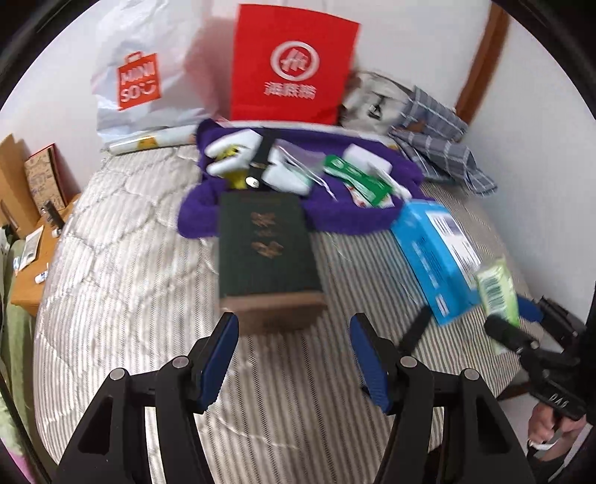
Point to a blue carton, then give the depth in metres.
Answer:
[436,257], 0.227 metres

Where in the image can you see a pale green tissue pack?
(497,294)

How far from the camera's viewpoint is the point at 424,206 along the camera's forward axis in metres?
0.261

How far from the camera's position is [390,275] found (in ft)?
0.867

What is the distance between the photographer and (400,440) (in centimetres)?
4.1

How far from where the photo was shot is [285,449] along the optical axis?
0.474ft

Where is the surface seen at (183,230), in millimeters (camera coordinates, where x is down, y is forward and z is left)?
(-32, 234, 125)

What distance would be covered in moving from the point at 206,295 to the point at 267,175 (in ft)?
0.513

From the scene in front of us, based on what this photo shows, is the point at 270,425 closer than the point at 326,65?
Yes

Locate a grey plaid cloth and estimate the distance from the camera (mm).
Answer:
(443,149), 334 mm

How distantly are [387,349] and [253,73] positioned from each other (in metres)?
0.460

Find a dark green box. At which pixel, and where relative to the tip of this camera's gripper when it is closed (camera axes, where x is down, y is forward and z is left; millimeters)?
(266, 253), offset (-39, 43, 21)

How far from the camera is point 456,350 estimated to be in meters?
0.220

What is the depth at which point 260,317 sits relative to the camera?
0.533 feet

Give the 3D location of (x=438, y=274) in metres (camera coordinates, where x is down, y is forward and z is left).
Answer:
(0.018, 0.225, -0.166)

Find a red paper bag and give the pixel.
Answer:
[292,67]

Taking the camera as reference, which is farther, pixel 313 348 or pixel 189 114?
pixel 189 114

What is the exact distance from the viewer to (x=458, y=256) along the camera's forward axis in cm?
22.2

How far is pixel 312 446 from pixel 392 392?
14.7 centimetres

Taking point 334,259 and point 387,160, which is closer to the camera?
point 334,259

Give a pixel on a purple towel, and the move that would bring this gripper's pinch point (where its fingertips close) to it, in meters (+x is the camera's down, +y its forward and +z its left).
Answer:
(335,216), offset (-0.085, 0.133, -0.049)

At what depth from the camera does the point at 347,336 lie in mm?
213

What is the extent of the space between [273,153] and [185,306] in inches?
7.97
